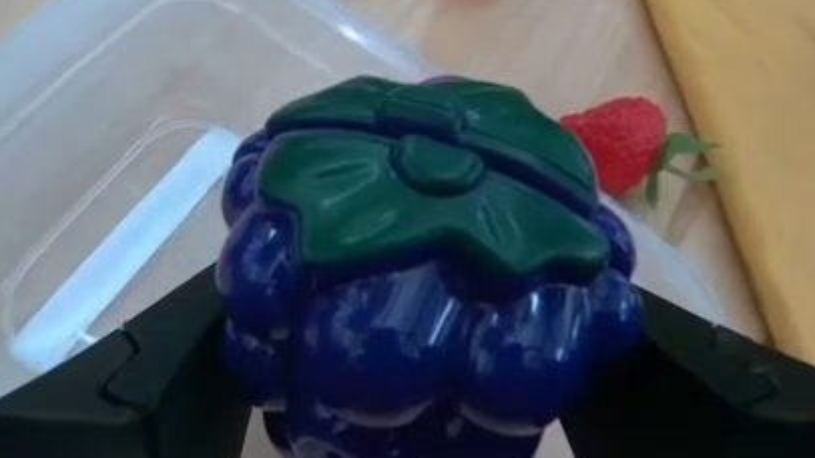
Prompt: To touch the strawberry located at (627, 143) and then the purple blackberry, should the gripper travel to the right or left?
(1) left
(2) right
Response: 1

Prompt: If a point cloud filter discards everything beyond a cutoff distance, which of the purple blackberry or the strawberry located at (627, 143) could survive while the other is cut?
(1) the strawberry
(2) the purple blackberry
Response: 2

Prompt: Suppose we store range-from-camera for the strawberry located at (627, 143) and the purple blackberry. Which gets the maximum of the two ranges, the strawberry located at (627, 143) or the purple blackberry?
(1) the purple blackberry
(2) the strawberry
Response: 2

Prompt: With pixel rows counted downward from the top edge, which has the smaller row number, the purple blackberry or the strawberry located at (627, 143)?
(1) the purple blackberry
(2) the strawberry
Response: 2

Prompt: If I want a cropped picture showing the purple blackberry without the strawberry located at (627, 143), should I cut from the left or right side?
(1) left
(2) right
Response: 2

